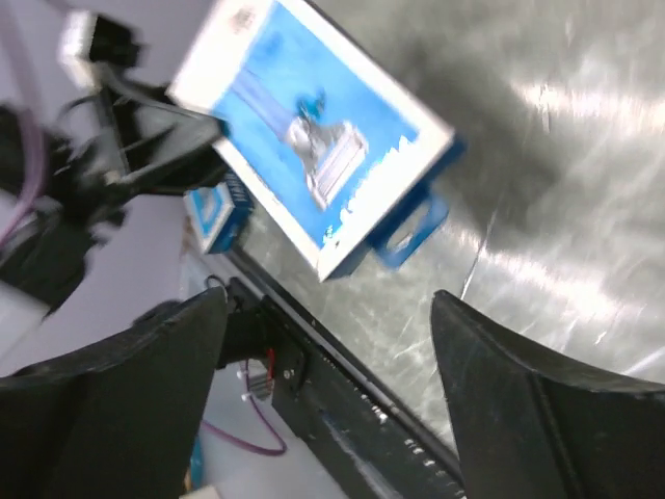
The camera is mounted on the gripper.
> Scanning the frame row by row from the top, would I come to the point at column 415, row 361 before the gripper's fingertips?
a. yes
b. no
b
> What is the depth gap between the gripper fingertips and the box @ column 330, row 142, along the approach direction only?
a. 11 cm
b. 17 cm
a
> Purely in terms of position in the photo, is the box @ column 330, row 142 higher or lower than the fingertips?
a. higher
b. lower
a
